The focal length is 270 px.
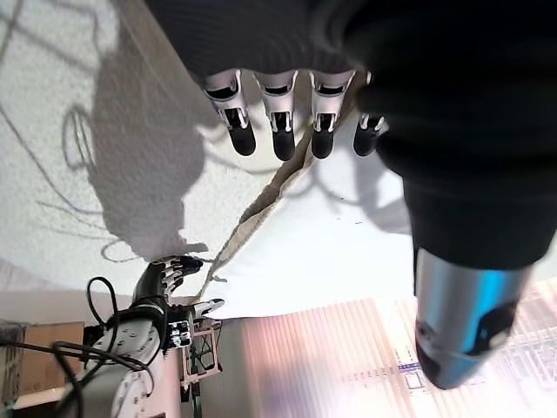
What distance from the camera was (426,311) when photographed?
80 mm

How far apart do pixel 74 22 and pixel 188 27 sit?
0.783 feet

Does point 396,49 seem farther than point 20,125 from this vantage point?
No

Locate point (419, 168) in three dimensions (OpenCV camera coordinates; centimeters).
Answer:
(3.0, -1.2, 6.0)

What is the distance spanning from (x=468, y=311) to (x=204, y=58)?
0.10 metres

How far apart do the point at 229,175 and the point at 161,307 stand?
191 mm

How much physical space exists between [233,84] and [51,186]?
0.34 meters

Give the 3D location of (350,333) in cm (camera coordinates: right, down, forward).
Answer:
(38.6, 63.9, 160.6)

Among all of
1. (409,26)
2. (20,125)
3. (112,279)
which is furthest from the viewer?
(112,279)

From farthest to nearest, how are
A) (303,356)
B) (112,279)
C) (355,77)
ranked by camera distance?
1. (303,356)
2. (112,279)
3. (355,77)

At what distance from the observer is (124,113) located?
0.28 meters

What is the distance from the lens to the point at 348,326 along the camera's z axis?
5.325ft

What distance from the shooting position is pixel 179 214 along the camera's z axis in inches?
15.20

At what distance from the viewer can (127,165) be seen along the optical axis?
1.044 feet

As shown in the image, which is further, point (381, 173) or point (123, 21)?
point (381, 173)

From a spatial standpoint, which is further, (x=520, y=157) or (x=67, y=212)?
(x=67, y=212)

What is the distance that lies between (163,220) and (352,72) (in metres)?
0.35

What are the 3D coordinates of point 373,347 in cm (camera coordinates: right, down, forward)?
(48.9, 67.3, 150.3)

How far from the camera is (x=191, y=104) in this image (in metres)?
0.28

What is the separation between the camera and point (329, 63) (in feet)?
0.24

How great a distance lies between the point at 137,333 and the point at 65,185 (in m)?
0.20

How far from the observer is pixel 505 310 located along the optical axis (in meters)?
0.07

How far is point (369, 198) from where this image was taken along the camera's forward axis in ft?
1.15
